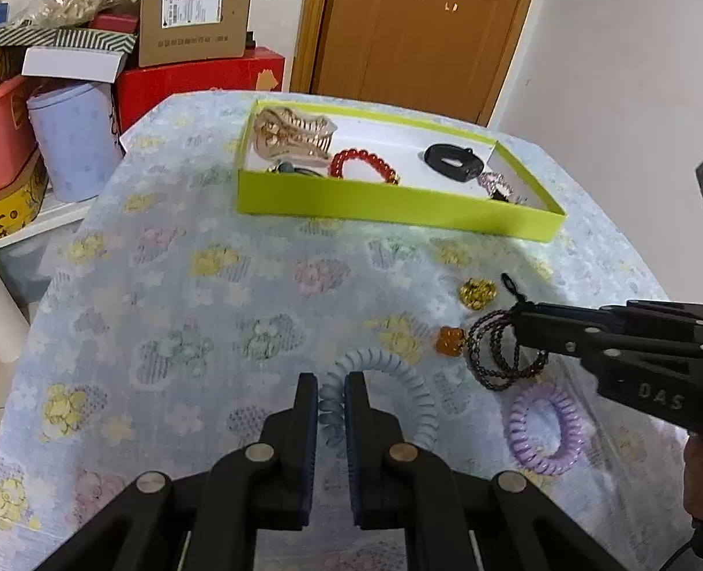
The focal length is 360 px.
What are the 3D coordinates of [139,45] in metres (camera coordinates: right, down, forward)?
(-0.439, -0.518, 0.523)

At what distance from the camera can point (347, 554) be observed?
0.107m

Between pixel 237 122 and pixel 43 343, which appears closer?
pixel 43 343

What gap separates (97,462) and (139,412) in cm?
3.1

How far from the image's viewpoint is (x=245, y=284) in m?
0.188

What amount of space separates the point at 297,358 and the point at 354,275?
67 millimetres

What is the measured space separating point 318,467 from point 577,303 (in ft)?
0.771

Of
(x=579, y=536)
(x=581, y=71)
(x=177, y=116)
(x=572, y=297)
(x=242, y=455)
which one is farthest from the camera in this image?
(x=581, y=71)

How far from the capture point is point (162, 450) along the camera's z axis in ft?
0.386

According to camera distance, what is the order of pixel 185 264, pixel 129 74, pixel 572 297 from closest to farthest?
pixel 185 264 < pixel 572 297 < pixel 129 74

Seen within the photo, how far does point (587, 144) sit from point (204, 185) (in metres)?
1.394

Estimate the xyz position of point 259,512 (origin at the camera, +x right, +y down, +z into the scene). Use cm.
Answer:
(-2.0, 5.0, 6.5)

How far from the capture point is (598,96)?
0.948 metres

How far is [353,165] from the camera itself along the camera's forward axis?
0.996 ft

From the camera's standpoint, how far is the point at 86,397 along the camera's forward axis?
121 millimetres

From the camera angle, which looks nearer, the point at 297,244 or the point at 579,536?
the point at 579,536

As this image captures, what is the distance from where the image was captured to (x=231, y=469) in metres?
0.069

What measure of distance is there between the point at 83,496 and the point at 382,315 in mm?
173

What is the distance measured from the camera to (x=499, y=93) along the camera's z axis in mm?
1275

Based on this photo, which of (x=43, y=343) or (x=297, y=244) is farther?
(x=297, y=244)

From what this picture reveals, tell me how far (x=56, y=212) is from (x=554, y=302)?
0.850 m

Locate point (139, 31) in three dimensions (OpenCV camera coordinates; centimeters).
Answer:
(-42.7, -53.2, 49.3)

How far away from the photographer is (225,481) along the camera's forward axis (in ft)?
0.215
